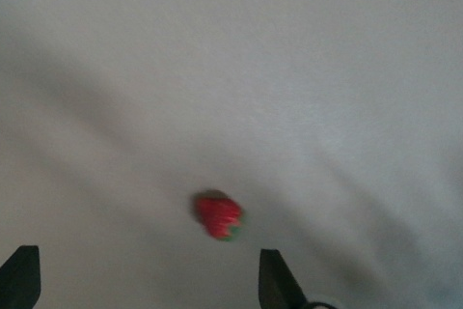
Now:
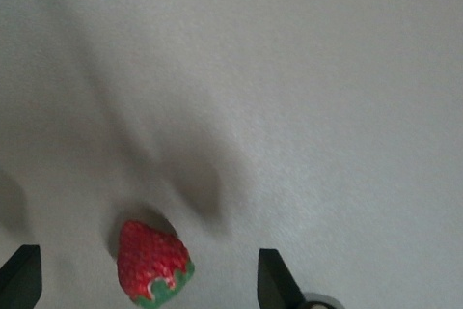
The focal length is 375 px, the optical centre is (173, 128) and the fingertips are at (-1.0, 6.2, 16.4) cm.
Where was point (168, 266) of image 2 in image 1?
[231, 216]
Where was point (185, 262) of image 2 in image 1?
[240, 210]
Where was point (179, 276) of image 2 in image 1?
[239, 219]
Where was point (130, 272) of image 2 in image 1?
[210, 225]
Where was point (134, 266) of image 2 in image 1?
[211, 222]
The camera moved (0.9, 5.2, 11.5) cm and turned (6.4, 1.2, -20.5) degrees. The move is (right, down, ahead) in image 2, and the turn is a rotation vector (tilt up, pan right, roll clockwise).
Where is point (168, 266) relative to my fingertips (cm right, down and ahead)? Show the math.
Same point in image 1: (231, 216)
Lens distortion: small, but the shift is too small to rely on once the turn is undone
Depth: about 15.4 cm
Right of the camera = (x - centre x) * depth / focal length = (168 - 173) * 15.4 / 375 = -0.2 cm
Down from the camera = (y - centre y) * depth / focal length = (266 - 128) * 15.4 / 375 = 5.7 cm
Offset = (right, down, depth) - fingertips = (-0.2, 5.7, 15.4) - (-1.0, 6.2, 16.4) = (0.8, -0.5, -1.0) cm
Between the fingers? yes
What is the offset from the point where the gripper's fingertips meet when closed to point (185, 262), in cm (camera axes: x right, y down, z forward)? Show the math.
Same point in image 1: (240, 210)
Lens distortion: small, but the shift is too small to rely on once the turn is undone
Depth: about 16.0 cm
Right of the camera = (x - centre x) * depth / focal length = (185 - 173) * 16.0 / 375 = 0.5 cm
Down from the camera = (y - centre y) * depth / focal length = (262 - 128) * 16.0 / 375 = 5.7 cm
Offset = (right, down, depth) - fingertips = (0.5, 5.7, 16.0) - (-1.0, 6.2, 16.4) = (1.5, -0.5, -0.4) cm
Between the fingers? yes
